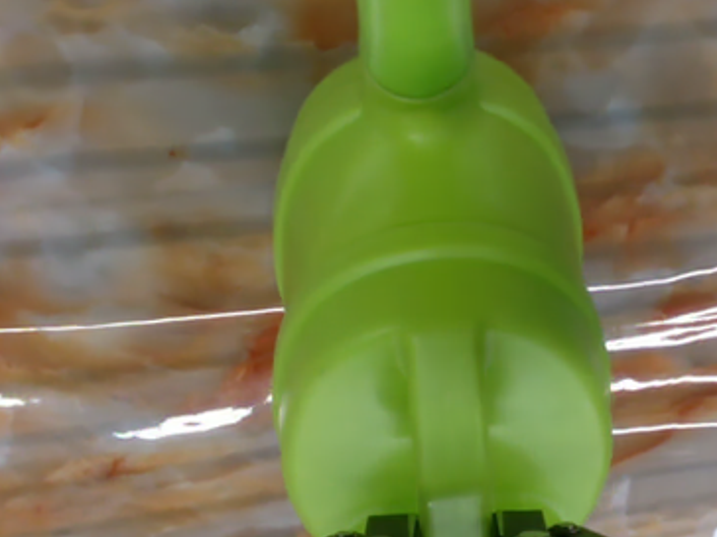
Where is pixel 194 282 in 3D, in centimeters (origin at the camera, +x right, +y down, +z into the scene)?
(-7.7, 0.7, 43.1)

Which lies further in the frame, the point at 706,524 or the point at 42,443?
the point at 706,524

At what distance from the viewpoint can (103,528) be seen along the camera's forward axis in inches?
21.01

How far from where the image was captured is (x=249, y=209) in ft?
1.342

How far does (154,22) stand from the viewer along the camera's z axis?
1.150ft

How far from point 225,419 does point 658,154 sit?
26.7 cm

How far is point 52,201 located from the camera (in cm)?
39.4

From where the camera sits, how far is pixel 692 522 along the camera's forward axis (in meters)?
0.638

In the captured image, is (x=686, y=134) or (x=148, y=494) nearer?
(x=686, y=134)

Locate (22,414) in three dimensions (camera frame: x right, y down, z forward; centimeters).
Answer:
(-16.7, 7.3, 46.8)

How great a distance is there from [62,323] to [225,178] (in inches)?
4.34

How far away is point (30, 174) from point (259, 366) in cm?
14.9

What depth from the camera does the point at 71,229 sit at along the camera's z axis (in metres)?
0.404

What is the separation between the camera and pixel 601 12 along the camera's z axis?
1.215 ft

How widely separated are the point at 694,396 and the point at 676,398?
0.012 m

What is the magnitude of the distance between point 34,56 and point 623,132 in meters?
0.251

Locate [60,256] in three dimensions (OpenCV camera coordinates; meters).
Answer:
(-0.130, -0.005, 0.412)

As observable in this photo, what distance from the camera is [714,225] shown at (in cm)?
45.4

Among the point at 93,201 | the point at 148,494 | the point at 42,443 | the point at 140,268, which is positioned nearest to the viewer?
the point at 93,201

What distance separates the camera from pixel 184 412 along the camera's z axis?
0.485m

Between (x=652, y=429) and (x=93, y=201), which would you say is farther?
(x=652, y=429)

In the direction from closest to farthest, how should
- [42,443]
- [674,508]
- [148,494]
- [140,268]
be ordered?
1. [140,268]
2. [42,443]
3. [148,494]
4. [674,508]

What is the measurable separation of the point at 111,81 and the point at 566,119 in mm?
193
